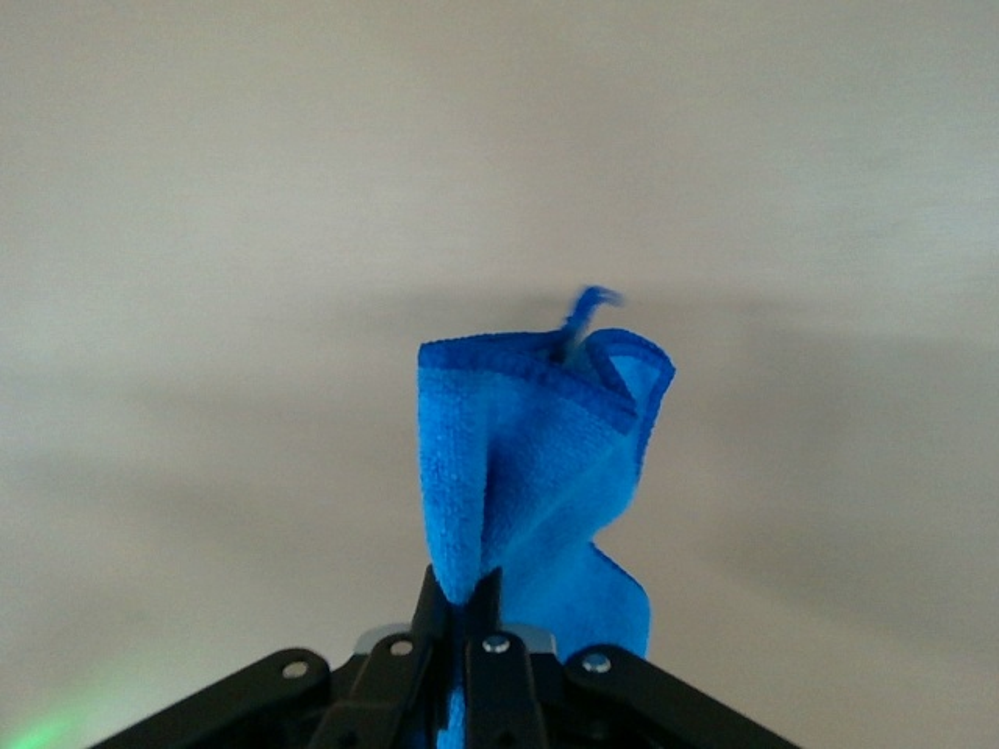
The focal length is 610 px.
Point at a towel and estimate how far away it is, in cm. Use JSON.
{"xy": [536, 420], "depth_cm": 15.5}
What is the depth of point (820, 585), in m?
0.333
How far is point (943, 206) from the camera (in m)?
0.282
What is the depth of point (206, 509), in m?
0.532
